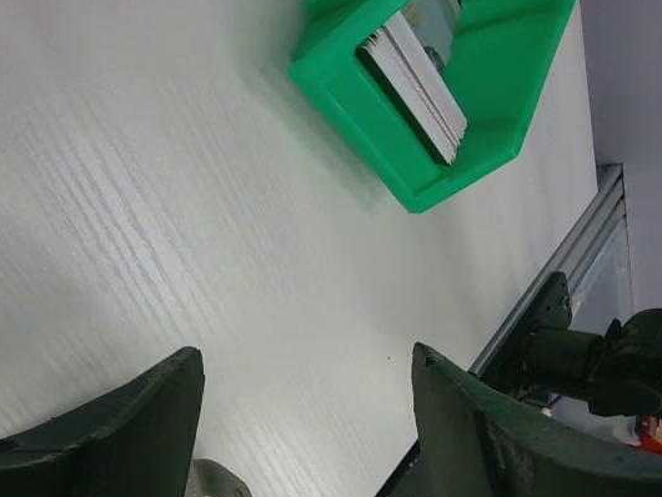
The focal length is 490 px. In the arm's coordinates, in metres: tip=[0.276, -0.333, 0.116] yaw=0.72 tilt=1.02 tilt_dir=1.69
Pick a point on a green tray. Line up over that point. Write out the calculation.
Green tray: pixel (508, 35)
Going straight down, the gripper lands at: (161, 322)
Gap right in the picture ≈ 0.218 m
Gap up in the picture ≈ 0.170 m
Picture right, in the arm's axes = (cos(yaw), sin(yaw)) = (cos(0.72), sin(0.72)) = (0.752, 0.659)
Picture up, in the arm's axes = (-sin(yaw), cos(yaw)) = (-0.659, 0.752)
Move = gap right × picture right + gap up × picture up = 0.218 × (0.752, 0.659) + 0.170 × (-0.659, 0.752) = (0.052, 0.272) m
Goal = tip + move = (0.276, -0.333) + (0.052, 0.272) = (0.328, -0.061) m
Distance to move = √(0.052² + 0.272²) = 0.277 m
Lined up to begin with (within 0.02 m)? 0.277 ≥ 0.02, so no
